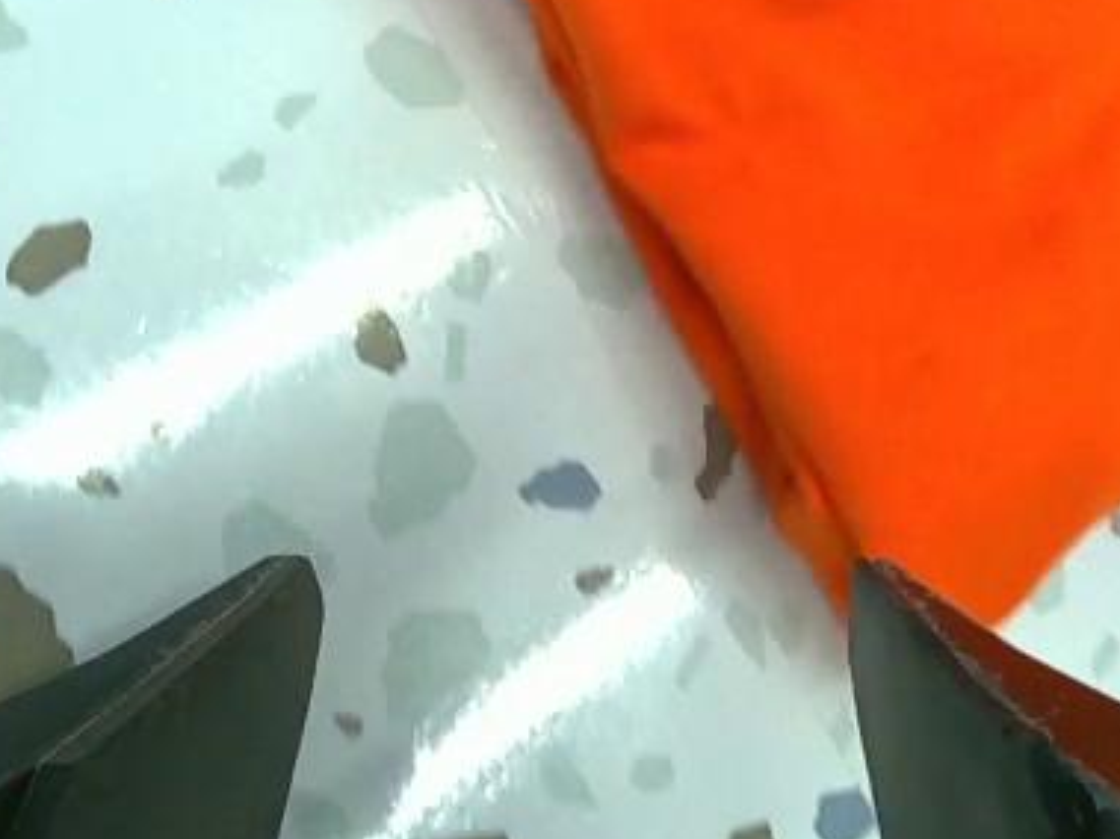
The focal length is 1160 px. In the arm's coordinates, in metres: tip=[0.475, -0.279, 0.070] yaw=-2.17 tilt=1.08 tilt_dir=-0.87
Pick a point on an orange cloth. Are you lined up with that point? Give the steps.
Orange cloth: at (994, 231)
Going straight down, the gripper lands at: (439, 582)
Error right in the picture ≈ 0.096 m
Error up in the picture ≈ 0.067 m
Picture right, in the arm's axes = (cos(yaw), sin(yaw)) = (cos(-2.17), sin(-2.17)) = (-0.564, -0.826)
Picture up, in the arm's axes = (-sin(yaw), cos(yaw)) = (0.826, -0.564)
Move = error right × picture right + error up × picture up = 0.096 × (-0.564, -0.826) + 0.067 × (0.826, -0.564) = (0.001, -0.117) m
New position = tip + move = (0.475, -0.279) + (0.001, -0.117) = (0.476, -0.396) m
Distance to move = √(0.001² + (-0.117)²) = 0.117 m
Lined up (within 0.02 m)? 0.117 ≥ 0.02, so no
